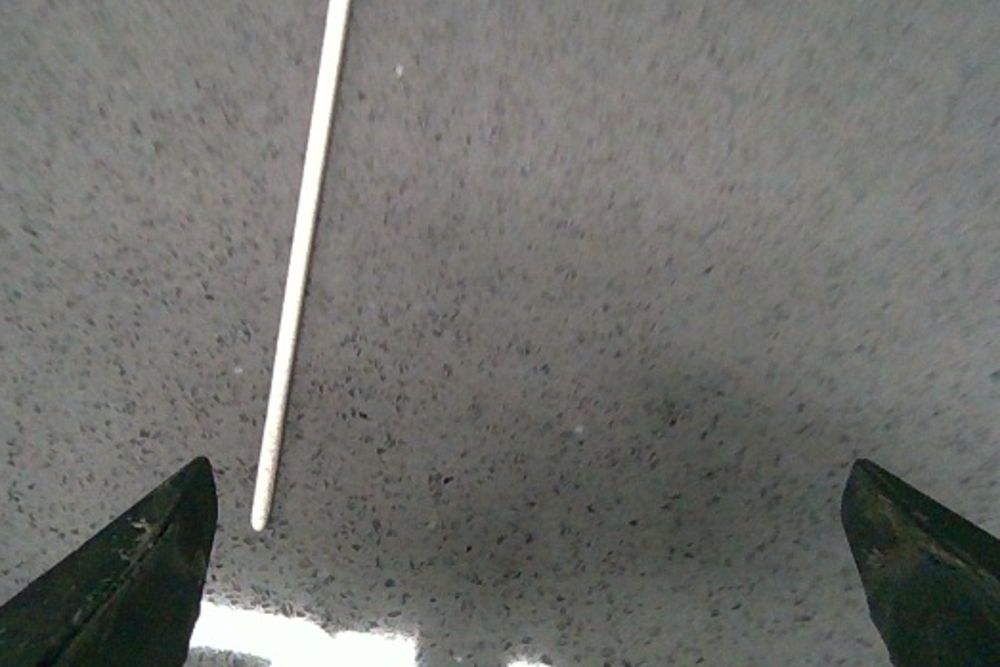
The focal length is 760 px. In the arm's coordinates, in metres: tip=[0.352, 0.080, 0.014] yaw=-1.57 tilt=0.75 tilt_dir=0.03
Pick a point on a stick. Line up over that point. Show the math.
Stick: at (306, 213)
Spot straight below the gripper: (487, 480)
Error right in the picture ≈ -0.058 m
Error up in the picture ≈ 0.083 m
Picture right, in the arm's axes = (cos(yaw), sin(yaw)) = (cos(-1.57), sin(-1.57)) = (0.001, -1.000)
Picture up, in the arm's axes = (-sin(yaw), cos(yaw)) = (1.000, 0.001)
Move = error right × picture right + error up × picture up = -0.058 × (0.001, -1.000) + 0.083 × (1.000, 0.001) = (0.083, 0.058) m
New position = tip + move = (0.352, 0.080) + (0.083, 0.058) = (0.435, 0.138) m
Length of the move = √(0.083² + 0.058²) = 0.101 m
Lined up before the move (within 0.02 m)? 0.101 ≥ 0.02, so no
